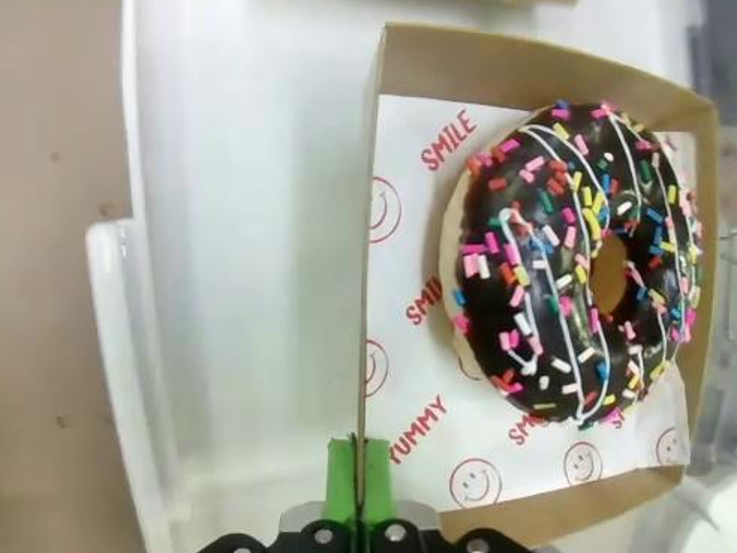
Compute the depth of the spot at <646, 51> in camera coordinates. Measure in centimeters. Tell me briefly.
The spot at <646, 51> appears at a camera distance of 25 cm.
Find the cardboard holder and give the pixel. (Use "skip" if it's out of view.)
<400, 63>
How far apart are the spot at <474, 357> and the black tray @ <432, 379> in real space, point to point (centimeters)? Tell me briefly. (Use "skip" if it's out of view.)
skip
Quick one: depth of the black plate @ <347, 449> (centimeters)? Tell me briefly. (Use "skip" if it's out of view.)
skip
